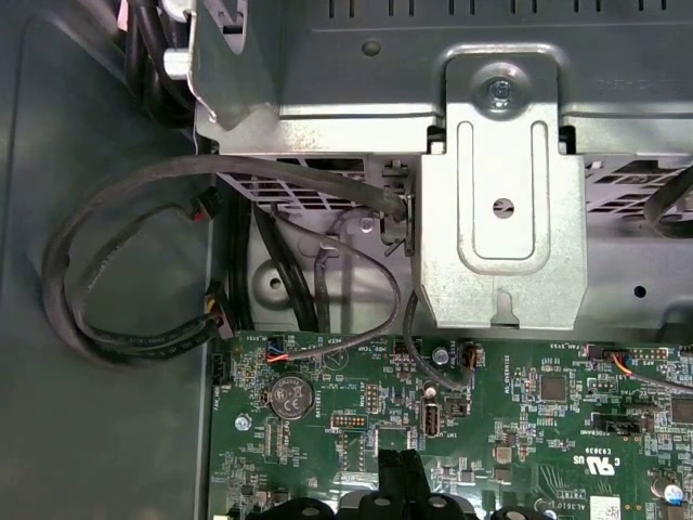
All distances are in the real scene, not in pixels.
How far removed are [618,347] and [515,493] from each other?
0.08m

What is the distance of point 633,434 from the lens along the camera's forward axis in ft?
0.63

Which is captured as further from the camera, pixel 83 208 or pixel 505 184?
pixel 505 184

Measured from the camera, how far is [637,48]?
0.13 m

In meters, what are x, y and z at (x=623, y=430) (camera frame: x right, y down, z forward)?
(0.125, 0.075, 0.192)

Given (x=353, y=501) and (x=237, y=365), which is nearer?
(x=353, y=501)

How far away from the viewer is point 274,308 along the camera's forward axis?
0.23m

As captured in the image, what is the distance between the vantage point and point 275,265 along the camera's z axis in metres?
0.22

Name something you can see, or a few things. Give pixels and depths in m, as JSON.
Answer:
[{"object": "board", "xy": [541, 433], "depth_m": 0.197}]

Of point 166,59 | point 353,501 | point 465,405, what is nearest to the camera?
point 166,59

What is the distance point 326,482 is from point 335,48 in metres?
0.18

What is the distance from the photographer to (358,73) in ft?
0.44

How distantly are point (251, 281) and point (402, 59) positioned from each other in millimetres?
138

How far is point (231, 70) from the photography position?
0.09 meters

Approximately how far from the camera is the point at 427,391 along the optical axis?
0.629 feet

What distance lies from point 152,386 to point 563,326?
144 mm

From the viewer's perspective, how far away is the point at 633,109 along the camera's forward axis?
0.12 meters

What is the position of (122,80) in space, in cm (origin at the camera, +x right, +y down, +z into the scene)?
(-7.2, -6.0, 13.7)
